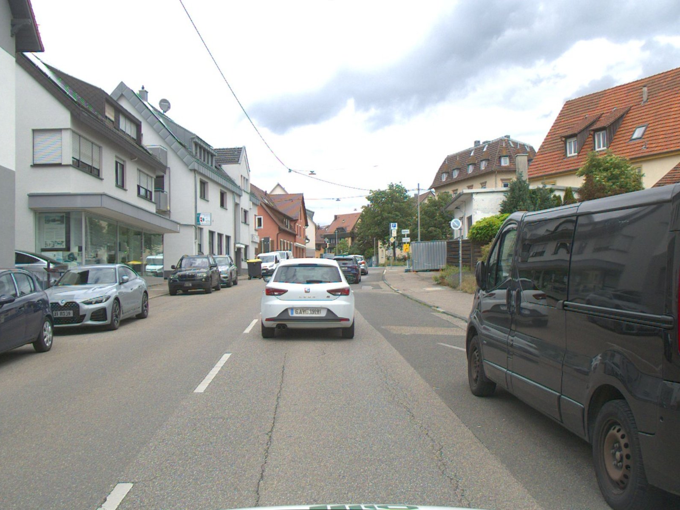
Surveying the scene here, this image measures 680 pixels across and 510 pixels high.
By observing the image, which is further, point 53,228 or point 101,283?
point 53,228

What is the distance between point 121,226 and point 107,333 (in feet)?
67.5

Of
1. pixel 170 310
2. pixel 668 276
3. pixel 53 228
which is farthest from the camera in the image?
pixel 53 228

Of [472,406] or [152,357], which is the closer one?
[472,406]

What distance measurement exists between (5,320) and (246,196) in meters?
52.0

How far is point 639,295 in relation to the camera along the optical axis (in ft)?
13.3

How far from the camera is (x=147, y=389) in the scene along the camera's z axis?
7979 mm

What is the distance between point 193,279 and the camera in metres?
28.9

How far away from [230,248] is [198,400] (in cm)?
4922

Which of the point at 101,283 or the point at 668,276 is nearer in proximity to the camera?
the point at 668,276

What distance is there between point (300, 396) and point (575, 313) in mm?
3391

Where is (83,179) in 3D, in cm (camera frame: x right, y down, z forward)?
(-1066, -300, 2834)

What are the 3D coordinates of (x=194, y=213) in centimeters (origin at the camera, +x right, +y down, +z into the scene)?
(-971, -266, 4573)

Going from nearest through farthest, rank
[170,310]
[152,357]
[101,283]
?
[152,357], [101,283], [170,310]

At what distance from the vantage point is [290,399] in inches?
289

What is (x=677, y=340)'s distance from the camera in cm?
375

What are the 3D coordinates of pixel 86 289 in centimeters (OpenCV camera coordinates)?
(-570, 74, 1536)

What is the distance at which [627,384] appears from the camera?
4238 mm

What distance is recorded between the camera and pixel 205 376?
875 centimetres

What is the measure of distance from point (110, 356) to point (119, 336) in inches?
131

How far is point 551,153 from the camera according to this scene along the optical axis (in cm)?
5116

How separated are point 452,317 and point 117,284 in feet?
27.5

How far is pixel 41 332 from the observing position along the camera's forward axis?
11684 millimetres
